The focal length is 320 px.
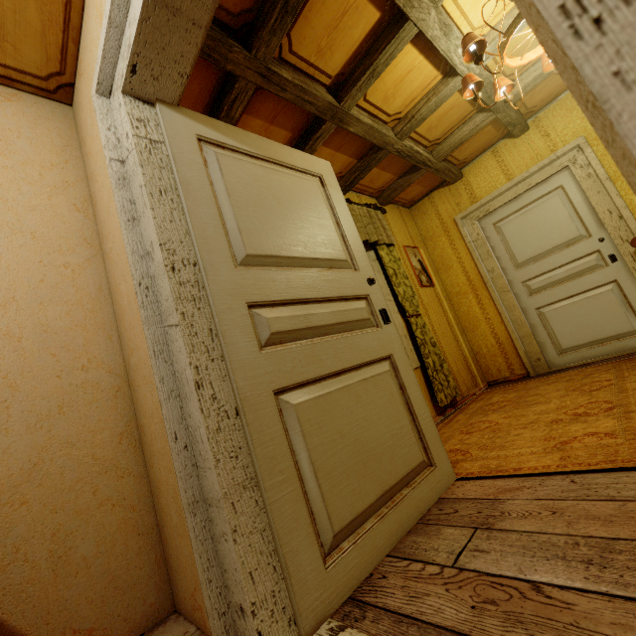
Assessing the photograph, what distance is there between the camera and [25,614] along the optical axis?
1.18m

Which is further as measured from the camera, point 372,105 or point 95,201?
point 372,105

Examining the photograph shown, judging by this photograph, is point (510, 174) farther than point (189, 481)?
Yes

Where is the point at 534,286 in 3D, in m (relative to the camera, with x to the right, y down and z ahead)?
(2.71, -0.39, 3.99)

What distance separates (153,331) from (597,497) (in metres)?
1.79

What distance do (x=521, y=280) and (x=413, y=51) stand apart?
293cm

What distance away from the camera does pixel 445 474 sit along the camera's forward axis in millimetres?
1678

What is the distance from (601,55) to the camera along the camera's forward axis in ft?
1.00

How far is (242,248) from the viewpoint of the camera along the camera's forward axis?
1382 millimetres

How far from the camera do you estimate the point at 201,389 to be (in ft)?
3.50

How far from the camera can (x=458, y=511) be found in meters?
1.45

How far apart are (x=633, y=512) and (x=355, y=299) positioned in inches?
52.9

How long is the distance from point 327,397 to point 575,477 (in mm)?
1144

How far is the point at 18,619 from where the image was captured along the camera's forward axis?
116cm

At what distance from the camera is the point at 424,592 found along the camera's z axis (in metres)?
1.03

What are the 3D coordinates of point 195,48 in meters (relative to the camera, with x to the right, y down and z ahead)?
(-0.49, -1.07, 1.26)

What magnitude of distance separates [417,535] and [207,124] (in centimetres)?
211

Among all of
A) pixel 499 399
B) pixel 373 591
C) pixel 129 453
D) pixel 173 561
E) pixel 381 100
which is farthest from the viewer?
pixel 499 399

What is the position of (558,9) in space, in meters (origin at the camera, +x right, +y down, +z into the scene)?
(0.25, -0.31, 0.32)

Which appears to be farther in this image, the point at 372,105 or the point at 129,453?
the point at 372,105

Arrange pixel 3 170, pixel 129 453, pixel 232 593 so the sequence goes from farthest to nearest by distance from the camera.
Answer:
pixel 3 170, pixel 129 453, pixel 232 593

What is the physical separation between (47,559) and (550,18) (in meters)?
2.05

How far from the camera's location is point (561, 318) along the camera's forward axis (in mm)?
3822
